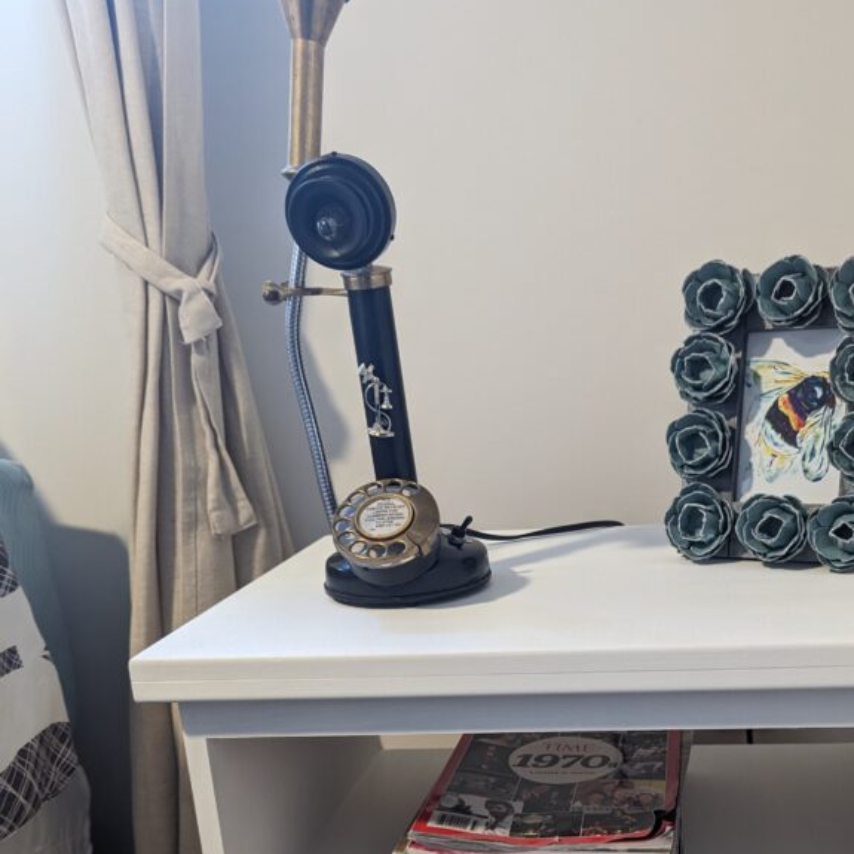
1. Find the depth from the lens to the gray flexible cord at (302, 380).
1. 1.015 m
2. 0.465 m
1
